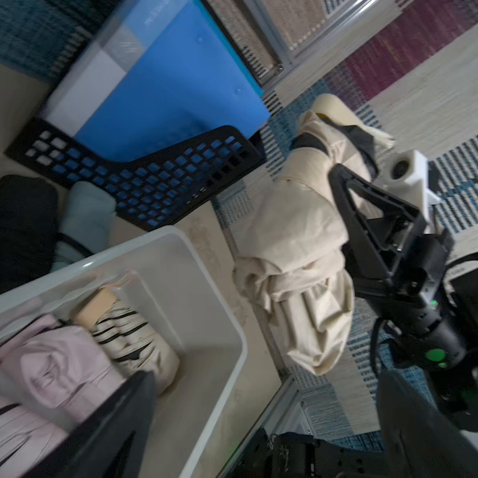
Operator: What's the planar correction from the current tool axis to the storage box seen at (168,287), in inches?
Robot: left: 5.9, down: 6.4
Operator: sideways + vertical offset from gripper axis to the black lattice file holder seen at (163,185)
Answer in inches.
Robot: left: 7.0, down: 2.0
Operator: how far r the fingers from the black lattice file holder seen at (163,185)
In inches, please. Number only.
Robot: 16.6
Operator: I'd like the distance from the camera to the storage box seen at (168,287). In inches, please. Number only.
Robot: 15.8
